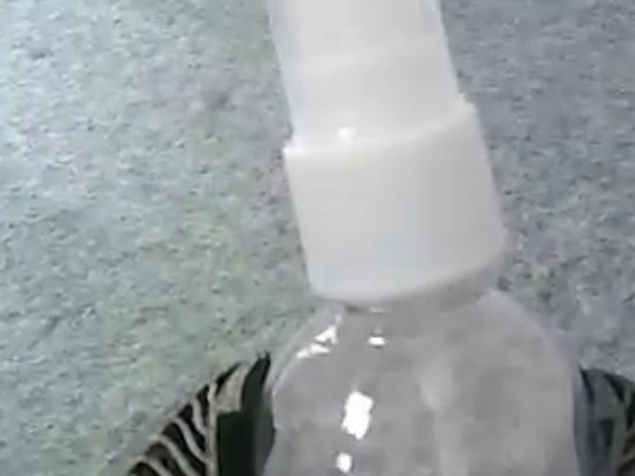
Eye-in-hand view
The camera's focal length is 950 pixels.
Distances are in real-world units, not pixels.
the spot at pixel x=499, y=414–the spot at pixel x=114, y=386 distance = 10 inches
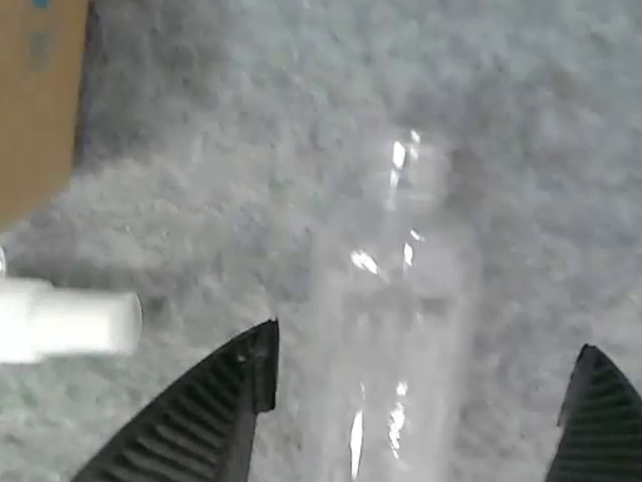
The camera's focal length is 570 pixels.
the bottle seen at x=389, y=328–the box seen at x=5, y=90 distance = 5 inches
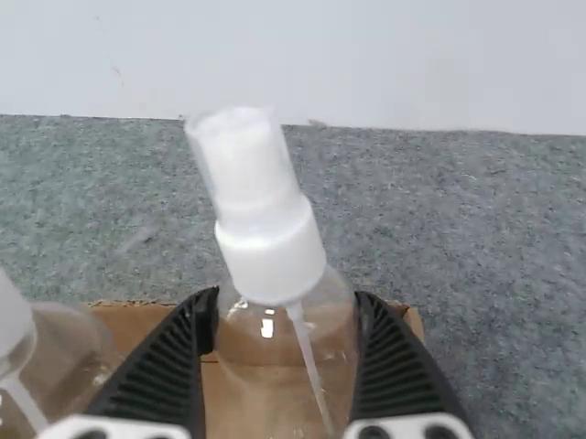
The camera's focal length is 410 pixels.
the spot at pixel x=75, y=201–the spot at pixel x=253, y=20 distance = 7 inches
